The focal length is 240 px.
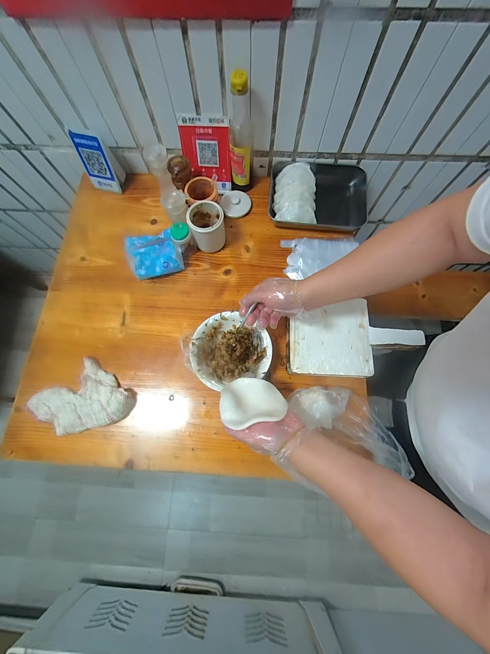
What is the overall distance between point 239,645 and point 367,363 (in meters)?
1.001

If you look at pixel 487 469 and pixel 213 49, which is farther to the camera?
pixel 213 49

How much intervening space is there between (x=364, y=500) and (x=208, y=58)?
30.71 inches

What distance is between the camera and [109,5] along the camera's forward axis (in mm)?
400

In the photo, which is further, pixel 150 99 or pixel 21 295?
pixel 21 295

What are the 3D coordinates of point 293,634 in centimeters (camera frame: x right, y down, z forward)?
(16.2, 102.4, 80.5)

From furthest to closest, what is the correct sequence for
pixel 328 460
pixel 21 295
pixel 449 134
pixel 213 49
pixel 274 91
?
1. pixel 21 295
2. pixel 449 134
3. pixel 274 91
4. pixel 213 49
5. pixel 328 460

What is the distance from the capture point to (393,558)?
268 mm

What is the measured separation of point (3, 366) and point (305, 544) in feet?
5.401

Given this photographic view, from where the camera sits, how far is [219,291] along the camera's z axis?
618 millimetres

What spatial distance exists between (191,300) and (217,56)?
48.1cm

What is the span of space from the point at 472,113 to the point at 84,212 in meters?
0.970

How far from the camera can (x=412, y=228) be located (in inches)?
13.07

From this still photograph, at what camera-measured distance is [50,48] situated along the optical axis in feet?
1.530

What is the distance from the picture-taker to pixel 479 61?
46.2 centimetres

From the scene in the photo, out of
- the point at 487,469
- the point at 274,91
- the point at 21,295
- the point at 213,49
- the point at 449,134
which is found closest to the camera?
the point at 487,469

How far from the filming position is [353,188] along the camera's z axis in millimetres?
682

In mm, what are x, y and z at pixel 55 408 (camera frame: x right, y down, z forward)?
(-418, 178, 531)

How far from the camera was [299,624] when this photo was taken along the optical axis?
84.1 cm

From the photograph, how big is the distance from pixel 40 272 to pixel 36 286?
0.096 meters

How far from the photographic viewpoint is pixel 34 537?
1.055 metres

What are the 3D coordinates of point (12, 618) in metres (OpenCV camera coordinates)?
(-0.887, 1.114, 0.924)

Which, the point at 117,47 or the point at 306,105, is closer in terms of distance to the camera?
the point at 117,47
